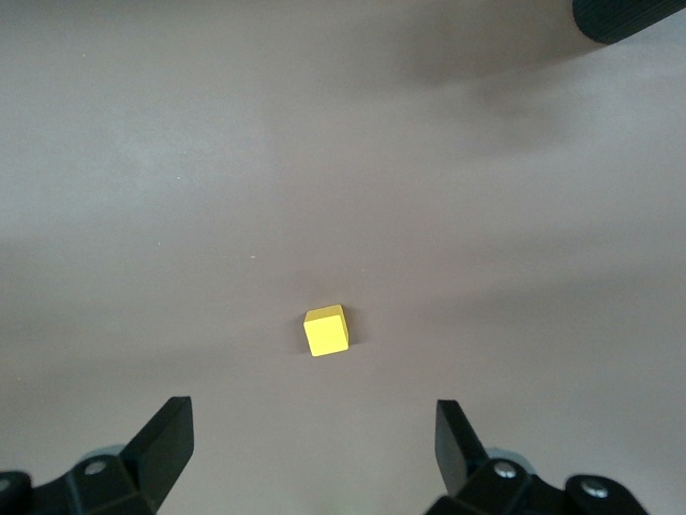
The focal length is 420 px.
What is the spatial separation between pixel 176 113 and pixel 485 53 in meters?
0.405

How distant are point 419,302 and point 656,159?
363mm

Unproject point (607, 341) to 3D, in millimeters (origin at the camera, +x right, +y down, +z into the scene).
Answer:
(375, 118, 589)

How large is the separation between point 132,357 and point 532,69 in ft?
2.231

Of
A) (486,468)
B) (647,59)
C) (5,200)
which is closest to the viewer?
(486,468)

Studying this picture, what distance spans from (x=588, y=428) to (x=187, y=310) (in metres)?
0.620

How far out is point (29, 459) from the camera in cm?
64.4

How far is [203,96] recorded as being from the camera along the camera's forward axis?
1.761 feet

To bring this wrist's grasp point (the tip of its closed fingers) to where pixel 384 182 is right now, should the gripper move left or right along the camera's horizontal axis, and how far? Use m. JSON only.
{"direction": "right", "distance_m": 0.062}

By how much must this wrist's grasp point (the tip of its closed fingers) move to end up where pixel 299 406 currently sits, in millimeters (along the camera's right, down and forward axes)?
(-58, 160, 456)

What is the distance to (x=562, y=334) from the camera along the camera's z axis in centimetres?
58.8

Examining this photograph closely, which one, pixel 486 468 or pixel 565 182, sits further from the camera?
pixel 565 182

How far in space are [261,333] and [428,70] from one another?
16.56 inches

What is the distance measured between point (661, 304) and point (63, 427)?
90.2 cm

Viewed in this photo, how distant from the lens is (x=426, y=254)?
0.570m

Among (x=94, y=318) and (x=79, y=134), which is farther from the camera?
(x=94, y=318)

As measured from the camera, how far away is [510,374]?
1.976 feet

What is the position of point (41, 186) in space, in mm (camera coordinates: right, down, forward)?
(-417, -100, 563)

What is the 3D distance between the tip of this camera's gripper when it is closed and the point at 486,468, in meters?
0.074

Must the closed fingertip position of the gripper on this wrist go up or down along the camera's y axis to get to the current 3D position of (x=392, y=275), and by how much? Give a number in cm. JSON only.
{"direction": "up", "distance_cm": 3.8}

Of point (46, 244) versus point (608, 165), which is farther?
point (46, 244)

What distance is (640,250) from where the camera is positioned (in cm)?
56.3

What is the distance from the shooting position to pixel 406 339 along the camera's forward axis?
1.952 feet

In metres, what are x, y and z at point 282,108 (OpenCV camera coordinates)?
(-0.082, -0.195, 0.538)

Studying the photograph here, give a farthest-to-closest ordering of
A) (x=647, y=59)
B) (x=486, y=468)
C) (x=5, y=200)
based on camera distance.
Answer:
1. (x=5, y=200)
2. (x=647, y=59)
3. (x=486, y=468)

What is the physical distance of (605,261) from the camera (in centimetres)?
56.7

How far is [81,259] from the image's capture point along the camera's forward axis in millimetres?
582
